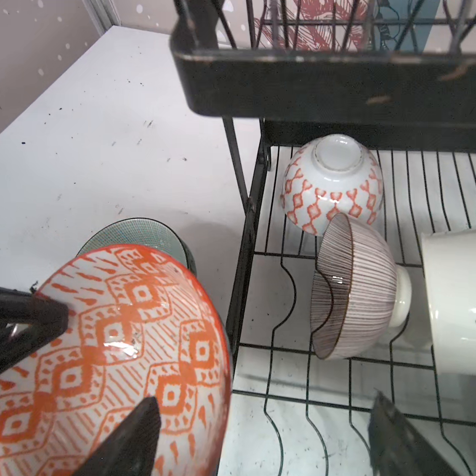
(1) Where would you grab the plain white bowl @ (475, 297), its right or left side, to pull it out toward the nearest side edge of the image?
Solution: right
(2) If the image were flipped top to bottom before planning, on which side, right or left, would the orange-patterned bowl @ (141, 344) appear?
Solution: left
